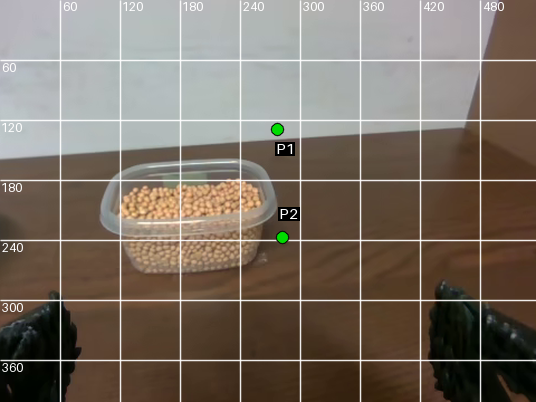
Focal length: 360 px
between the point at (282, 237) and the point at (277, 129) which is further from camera The point at (277, 129)
